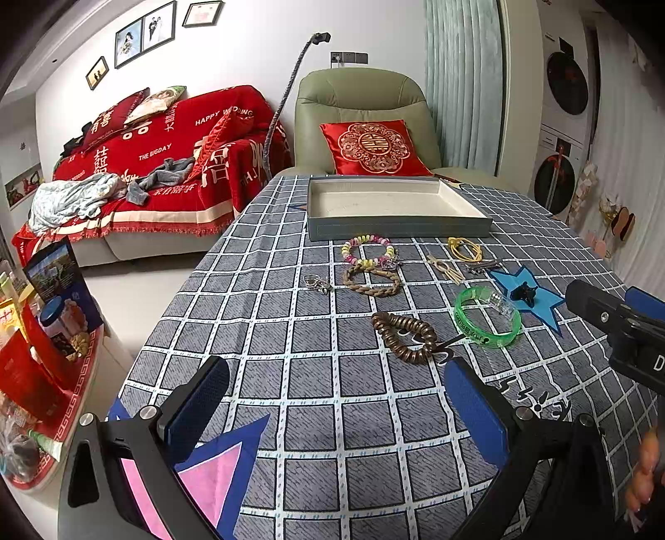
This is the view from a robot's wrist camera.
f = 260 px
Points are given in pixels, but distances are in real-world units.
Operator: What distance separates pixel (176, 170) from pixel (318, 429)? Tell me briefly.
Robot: My estimate is 1.403 meters.
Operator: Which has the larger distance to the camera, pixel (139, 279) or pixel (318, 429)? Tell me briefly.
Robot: I think pixel (139, 279).
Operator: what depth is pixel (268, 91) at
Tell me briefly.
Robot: Looks like 1.370 meters.
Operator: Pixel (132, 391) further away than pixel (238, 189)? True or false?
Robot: false
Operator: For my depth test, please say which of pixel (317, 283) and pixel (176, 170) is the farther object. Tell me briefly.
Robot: Pixel (176, 170).
